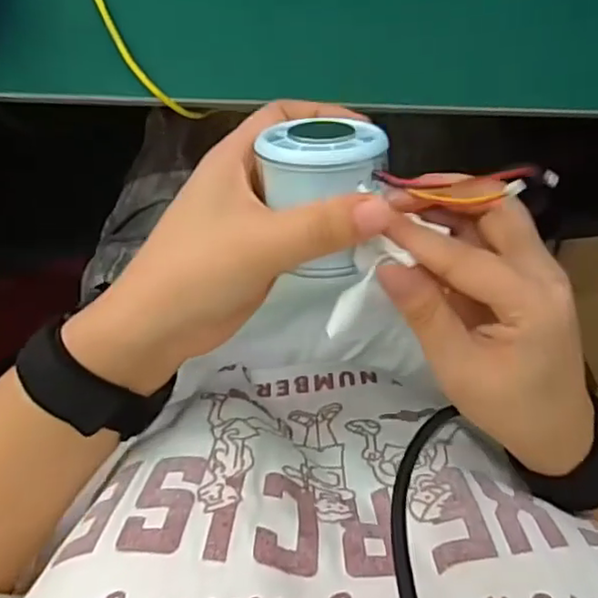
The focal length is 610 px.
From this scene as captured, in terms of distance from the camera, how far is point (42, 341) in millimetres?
268

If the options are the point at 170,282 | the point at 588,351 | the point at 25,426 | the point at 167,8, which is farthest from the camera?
the point at 588,351

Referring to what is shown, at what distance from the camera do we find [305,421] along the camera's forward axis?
13.34 inches

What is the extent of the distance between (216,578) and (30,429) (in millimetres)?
142

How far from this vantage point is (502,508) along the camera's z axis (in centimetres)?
26.2

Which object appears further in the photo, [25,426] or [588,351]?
[588,351]

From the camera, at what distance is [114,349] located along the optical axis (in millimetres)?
266

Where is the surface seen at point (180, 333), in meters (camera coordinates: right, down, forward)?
(-0.048, 0.012, 0.264)

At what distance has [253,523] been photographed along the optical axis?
251 millimetres

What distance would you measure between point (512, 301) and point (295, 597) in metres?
0.132

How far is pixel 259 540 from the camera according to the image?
246mm

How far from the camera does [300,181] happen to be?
258 millimetres

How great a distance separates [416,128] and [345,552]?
0.341 m

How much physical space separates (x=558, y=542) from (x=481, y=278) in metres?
0.108

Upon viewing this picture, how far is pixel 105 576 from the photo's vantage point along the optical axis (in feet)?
0.775

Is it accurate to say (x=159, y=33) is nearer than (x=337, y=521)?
No

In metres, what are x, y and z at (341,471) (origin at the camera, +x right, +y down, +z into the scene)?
(0.022, 0.079, 0.303)

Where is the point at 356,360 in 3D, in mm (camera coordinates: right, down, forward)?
(38, 35, 387)

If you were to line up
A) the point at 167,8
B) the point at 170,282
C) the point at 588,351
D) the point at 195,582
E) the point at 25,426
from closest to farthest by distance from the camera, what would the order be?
the point at 195,582 < the point at 170,282 < the point at 25,426 < the point at 167,8 < the point at 588,351

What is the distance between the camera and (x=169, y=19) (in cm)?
38.7

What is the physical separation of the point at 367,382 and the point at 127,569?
0.161 meters

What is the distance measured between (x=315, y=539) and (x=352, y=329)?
6.04 inches

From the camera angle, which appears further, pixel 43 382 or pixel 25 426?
pixel 25 426
